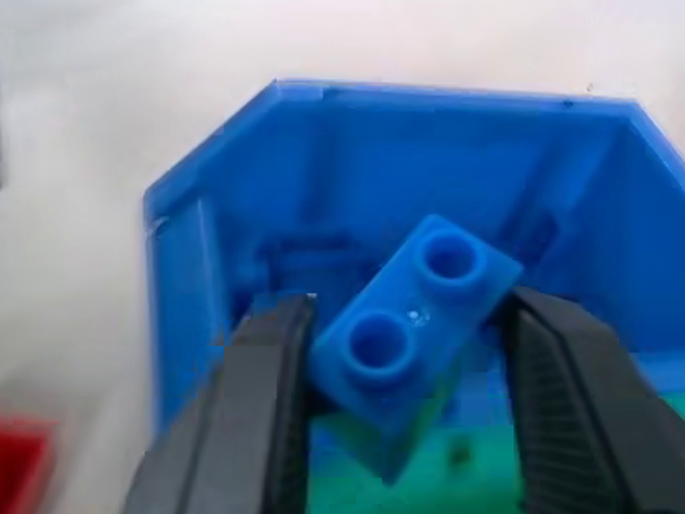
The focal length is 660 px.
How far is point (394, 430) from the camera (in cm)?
8.4
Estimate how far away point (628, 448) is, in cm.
6.2
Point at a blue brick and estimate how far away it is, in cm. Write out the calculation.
Location: (391, 348)
Endpoints: (346, 410), (472, 237)
Size in pixels = √((472 - 346)² + (410 - 237)²) = 214 px
True size ≈ 3.1 cm
Distance from the camera = focal length × true size / size in pixels = 660 × 3.1 / 214 = 9.6 cm
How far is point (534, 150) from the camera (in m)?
0.23
